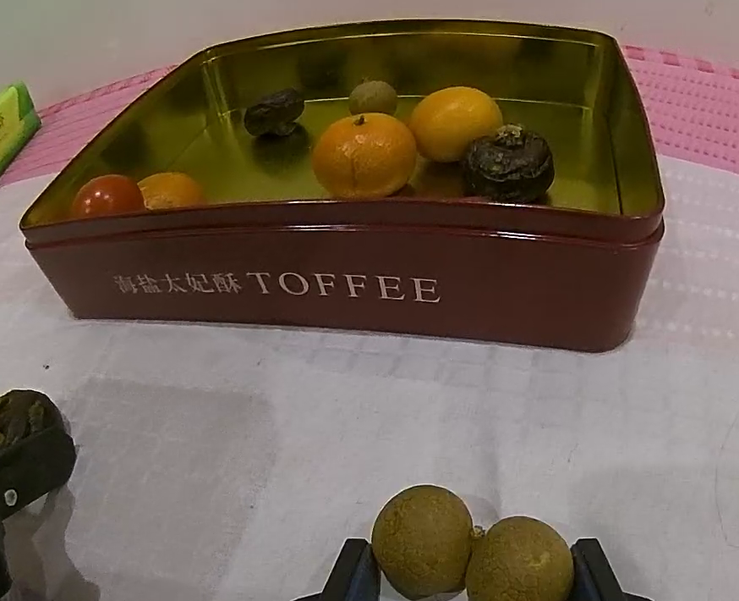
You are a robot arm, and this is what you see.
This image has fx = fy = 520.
Depth ordering question: the toffee tin seen at (339, 288) in front of point (676, 202) relative to the camera?
Yes

how much farther is point (705, 365) compared to point (555, 509)
Reply in plain English.
Estimated 2.1 cm.

depth from camera for point (106, 535)
Reply in plain English.
Approximately 13.4 cm.

